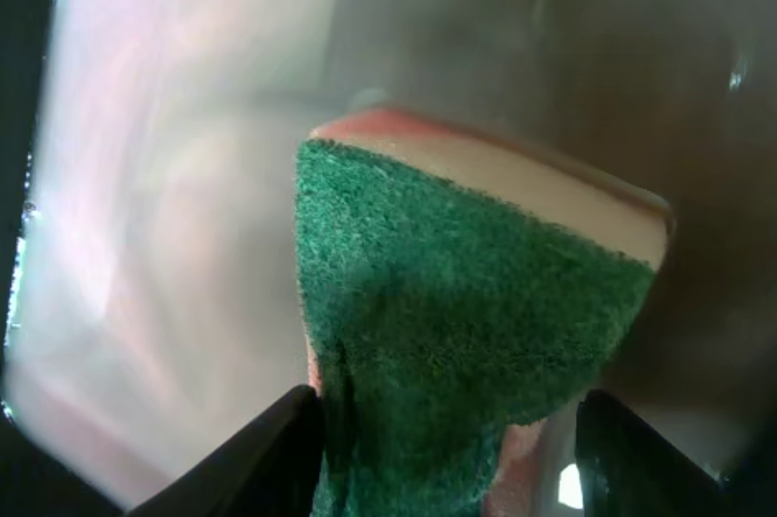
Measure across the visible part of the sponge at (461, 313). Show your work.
True size ≈ 5.0 cm
Opposite edges: (303, 313), (637, 313)
Size in pixels = 637 - 303 = 334 px
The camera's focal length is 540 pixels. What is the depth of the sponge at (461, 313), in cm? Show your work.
Distance = focal length * true size / size in pixels = 540 * 5.0 / 334 = 8.1 cm
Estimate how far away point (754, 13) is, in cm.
8.0
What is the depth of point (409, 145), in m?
0.08
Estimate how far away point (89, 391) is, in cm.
15.0
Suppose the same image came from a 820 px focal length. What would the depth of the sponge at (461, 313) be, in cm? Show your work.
Distance = focal length * true size / size in pixels = 820 * 5.0 / 334 = 12.3 cm
